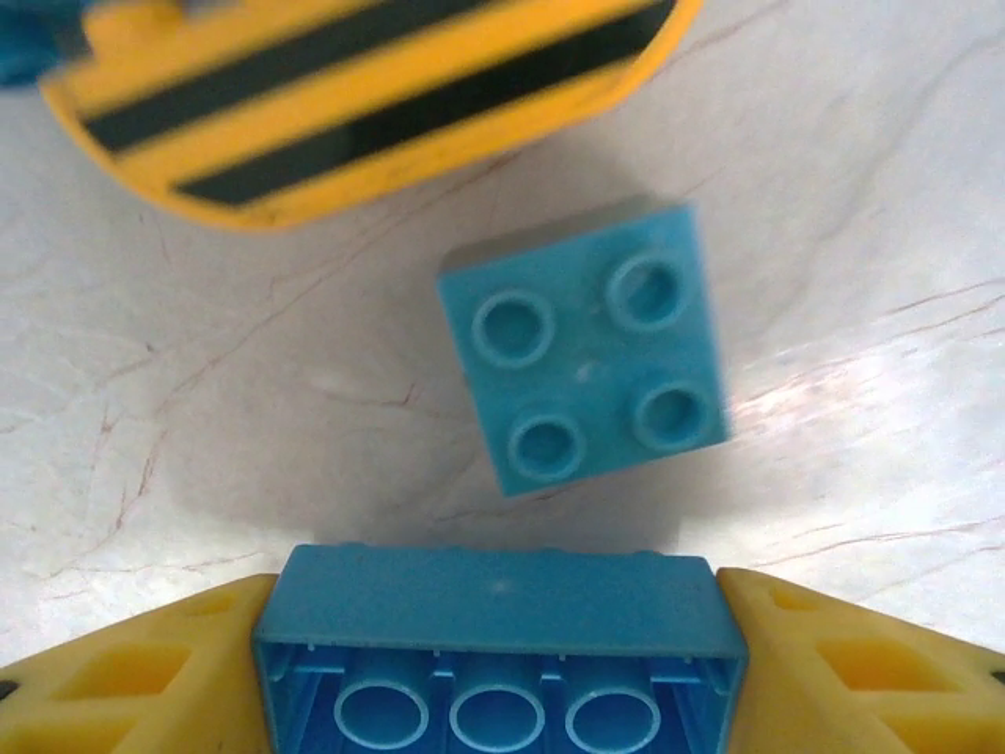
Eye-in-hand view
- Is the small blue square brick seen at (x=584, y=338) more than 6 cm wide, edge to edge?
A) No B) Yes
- A
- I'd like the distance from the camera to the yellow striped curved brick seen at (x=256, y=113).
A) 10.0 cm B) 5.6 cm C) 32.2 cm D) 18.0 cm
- B
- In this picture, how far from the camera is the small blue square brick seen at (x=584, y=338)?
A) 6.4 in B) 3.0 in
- B
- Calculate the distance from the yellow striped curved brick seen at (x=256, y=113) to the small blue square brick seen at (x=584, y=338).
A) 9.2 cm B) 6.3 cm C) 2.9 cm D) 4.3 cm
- D
